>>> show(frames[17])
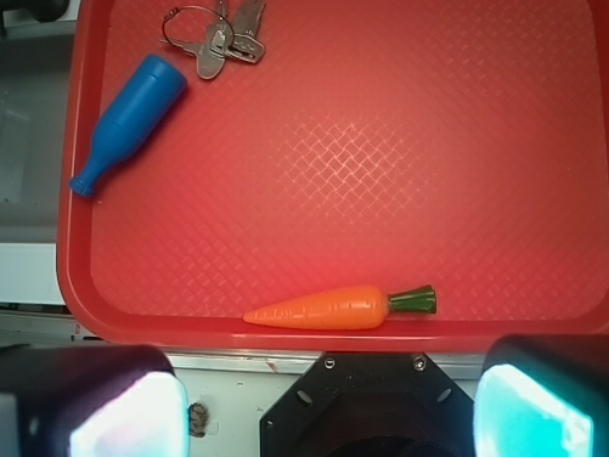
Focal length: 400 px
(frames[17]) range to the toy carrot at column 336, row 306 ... 11 in.
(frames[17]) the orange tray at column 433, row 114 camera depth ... 12 in.
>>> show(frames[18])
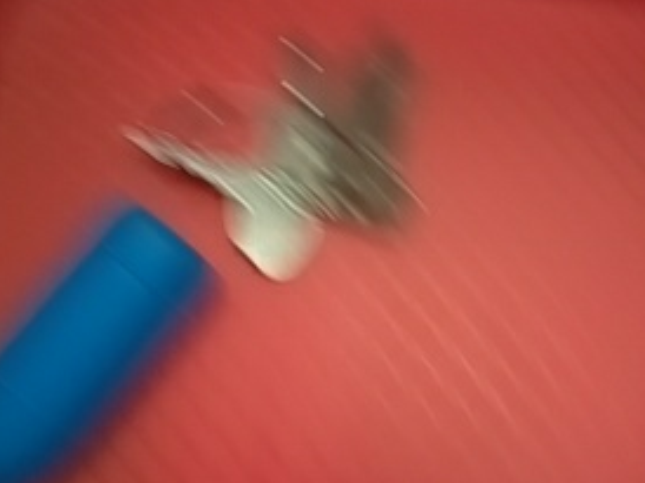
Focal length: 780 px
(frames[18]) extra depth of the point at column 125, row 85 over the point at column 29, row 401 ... 2 in.
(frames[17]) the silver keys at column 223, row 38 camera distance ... 12 in.
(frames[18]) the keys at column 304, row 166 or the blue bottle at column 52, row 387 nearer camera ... The blue bottle.
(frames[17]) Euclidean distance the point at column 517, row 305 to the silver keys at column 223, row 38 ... 12 in.
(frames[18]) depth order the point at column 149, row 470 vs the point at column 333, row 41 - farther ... The point at column 333, row 41.
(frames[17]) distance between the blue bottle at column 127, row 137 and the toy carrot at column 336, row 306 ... 8 in.
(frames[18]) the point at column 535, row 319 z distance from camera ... 10 in.
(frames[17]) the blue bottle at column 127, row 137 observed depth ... 12 in.
